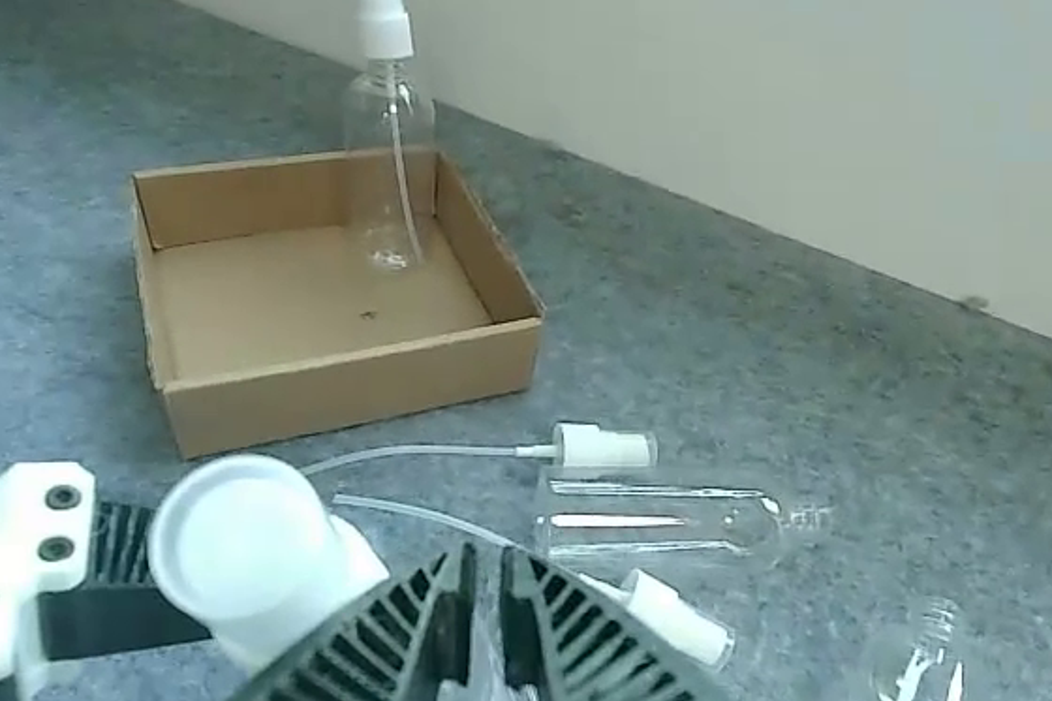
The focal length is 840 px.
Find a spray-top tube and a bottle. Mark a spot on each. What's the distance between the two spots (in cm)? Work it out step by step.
Spray-top tube: at (387, 40), depth ~ 35.8 cm
Bottle: at (387, 111), depth ~ 38.0 cm
Offset in the image plane ~ 2.3 cm
Depth offset = 38.0 - 35.8 = 2.2 cm
Straight-line distance = sqrt(offset in the image plane**2 + depth offset**2) = sqrt(2.3**2 + 2.2**2) = 3.2 cm
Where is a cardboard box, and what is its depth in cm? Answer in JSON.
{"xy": [282, 337], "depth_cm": 39.5}
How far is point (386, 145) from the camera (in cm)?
39.0
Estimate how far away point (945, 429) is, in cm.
40.2
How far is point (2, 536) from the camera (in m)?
0.135
